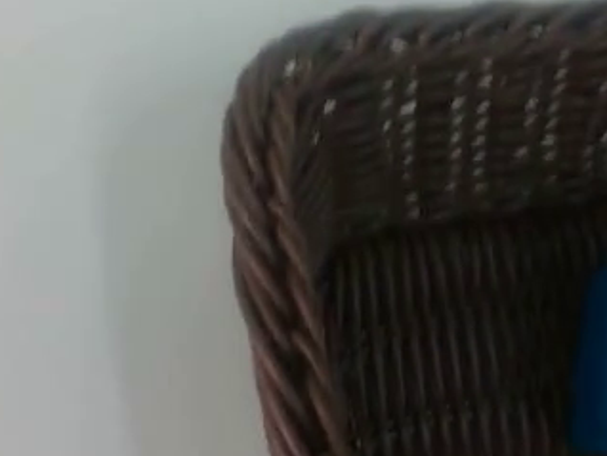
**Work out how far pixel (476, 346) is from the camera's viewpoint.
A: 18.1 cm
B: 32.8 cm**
B

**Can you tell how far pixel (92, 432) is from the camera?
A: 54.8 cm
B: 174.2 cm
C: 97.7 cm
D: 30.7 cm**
D

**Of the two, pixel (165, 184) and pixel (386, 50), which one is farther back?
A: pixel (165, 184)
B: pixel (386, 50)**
A

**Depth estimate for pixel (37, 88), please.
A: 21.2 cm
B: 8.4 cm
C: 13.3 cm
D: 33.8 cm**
D

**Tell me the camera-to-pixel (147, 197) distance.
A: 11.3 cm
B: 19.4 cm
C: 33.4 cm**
C

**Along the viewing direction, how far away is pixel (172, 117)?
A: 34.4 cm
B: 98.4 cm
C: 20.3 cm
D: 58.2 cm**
A

